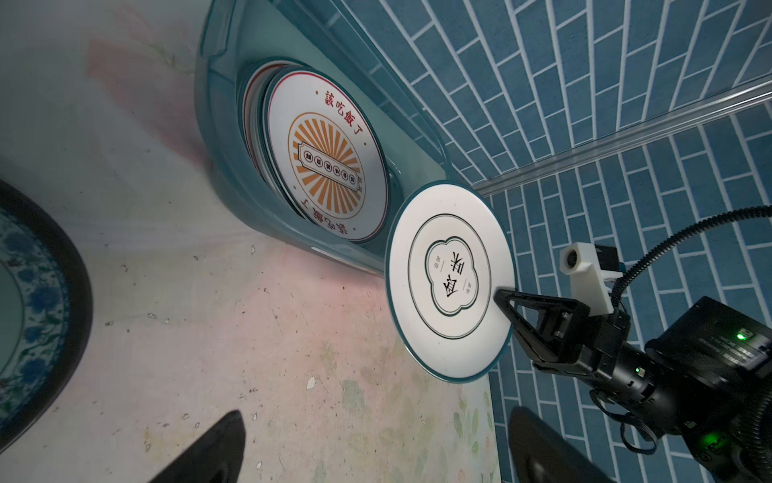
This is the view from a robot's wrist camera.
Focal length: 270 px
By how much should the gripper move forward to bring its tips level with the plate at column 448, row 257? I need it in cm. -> Roughly 18.0 centimetres ahead of the tips.
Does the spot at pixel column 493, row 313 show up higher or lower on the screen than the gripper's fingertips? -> The spot at pixel column 493, row 313 is higher in the 2D image.
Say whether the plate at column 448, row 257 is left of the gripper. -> nope
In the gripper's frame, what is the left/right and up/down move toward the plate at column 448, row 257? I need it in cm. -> Go 7.2 centimetres right and 3.3 centimetres down.
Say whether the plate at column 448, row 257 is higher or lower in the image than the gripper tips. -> The plate at column 448, row 257 is higher in the image.
